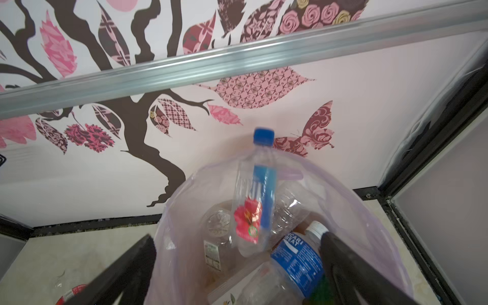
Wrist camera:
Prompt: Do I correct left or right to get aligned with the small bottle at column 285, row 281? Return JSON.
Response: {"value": "right"}

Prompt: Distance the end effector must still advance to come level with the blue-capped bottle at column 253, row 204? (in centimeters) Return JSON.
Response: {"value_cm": 11.1}

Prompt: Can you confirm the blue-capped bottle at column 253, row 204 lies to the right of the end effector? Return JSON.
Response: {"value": true}

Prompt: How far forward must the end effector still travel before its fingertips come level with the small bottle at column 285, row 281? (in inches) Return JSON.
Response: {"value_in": 2.7}

